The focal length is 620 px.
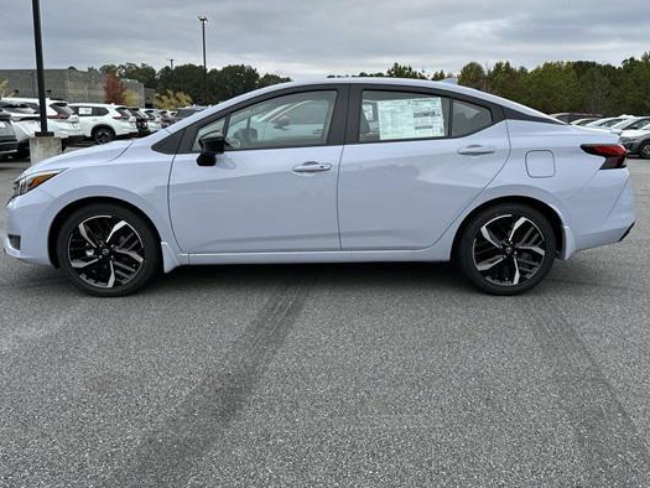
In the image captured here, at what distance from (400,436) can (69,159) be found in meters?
3.30

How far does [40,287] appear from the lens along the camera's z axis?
4954 mm

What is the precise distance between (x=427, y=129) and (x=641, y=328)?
1.98 meters

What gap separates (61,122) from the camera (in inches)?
700

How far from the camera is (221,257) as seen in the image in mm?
4581

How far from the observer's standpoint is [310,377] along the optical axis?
3322 millimetres

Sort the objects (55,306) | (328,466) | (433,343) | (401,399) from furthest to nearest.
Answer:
(55,306)
(433,343)
(401,399)
(328,466)

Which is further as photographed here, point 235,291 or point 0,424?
point 235,291

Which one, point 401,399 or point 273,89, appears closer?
point 401,399

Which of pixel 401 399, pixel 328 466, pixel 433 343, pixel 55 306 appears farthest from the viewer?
pixel 55 306

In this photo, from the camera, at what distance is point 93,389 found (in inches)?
126

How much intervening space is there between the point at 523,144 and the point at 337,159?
1376mm

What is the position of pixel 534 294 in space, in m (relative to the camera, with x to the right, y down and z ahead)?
(1.60, 0.38, 4.75)

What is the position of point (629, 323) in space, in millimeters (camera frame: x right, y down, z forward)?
(2019, 528, 4115)

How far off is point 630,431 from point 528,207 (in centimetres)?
211

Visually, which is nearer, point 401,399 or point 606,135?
point 401,399

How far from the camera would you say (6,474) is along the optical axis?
2483 millimetres

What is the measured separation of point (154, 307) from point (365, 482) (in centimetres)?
249

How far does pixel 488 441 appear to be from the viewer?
269 cm

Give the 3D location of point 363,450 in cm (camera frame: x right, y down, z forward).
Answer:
(16, 87, 264)

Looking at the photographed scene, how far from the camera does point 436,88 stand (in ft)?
15.3

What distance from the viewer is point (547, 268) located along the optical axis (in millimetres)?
4609

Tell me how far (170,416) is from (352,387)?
92 cm
